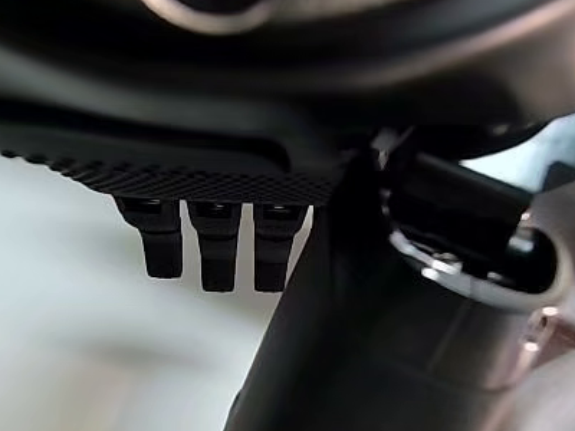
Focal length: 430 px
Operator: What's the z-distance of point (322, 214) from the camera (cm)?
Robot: 8cm
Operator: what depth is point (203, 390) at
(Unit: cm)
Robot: 28cm
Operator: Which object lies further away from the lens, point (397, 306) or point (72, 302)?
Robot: point (72, 302)
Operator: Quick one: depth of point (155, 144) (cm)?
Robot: 7cm
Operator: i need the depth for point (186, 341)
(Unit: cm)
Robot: 30cm
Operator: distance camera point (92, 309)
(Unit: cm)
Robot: 30cm
